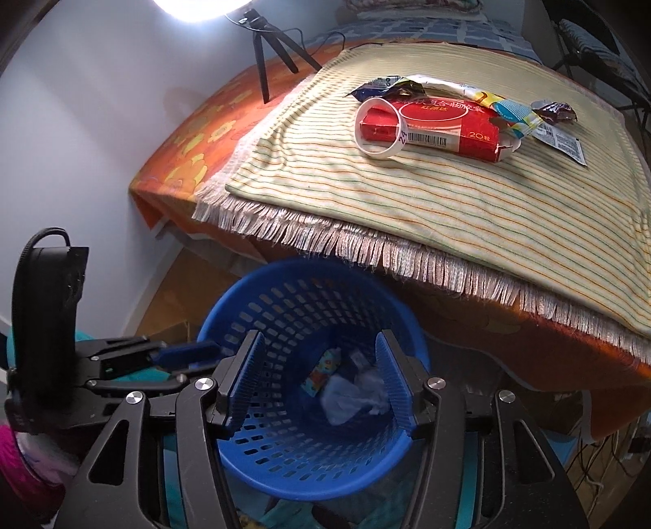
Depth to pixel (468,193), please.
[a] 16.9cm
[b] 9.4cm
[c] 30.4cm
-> [a]
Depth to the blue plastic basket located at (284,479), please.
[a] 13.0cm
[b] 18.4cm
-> [b]
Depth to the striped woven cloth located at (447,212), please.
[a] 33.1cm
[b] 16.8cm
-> [b]
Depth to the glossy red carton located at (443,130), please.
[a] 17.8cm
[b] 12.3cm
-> [a]
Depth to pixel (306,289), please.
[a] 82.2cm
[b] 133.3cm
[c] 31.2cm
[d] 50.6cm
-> [c]
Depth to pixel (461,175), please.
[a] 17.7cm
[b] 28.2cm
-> [a]
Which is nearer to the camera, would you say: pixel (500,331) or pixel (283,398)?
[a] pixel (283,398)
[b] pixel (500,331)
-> [b]
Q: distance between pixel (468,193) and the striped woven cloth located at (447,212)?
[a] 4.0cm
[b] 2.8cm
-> [b]
